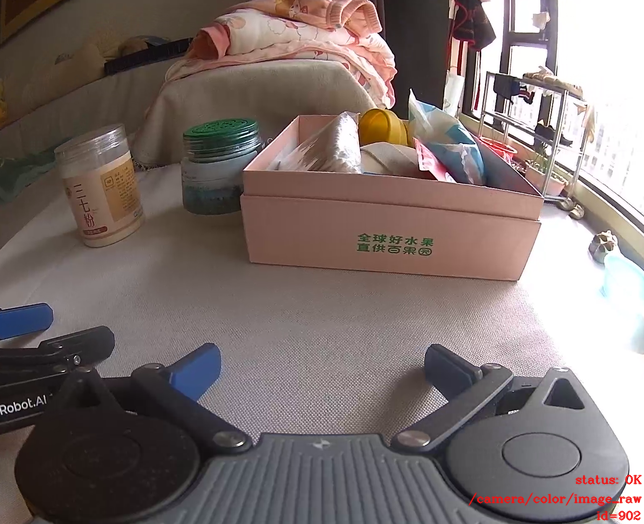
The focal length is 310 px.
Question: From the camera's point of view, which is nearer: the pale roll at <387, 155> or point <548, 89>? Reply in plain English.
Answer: That would be the pale roll at <387, 155>.

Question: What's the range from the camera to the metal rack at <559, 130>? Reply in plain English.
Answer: The depth is 133.1 cm.

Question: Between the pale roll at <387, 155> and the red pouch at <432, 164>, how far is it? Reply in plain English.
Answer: It comes to 3.8 cm.

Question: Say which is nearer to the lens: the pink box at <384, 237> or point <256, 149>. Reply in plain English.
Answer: Closer: the pink box at <384, 237>

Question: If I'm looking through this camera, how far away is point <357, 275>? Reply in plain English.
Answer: 20.5 cm from the camera.

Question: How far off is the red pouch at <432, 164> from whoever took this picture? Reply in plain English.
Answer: Looks like 19.1 cm.

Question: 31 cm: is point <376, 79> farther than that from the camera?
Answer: yes

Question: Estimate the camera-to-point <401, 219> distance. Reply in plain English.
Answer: The camera is 18.1 cm from point <401, 219>.

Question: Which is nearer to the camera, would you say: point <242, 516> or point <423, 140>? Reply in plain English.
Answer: Should be point <242, 516>.

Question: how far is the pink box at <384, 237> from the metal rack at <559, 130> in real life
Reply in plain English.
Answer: About 194.2 cm.

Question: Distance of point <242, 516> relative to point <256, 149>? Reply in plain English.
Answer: It's about 24.3 cm.

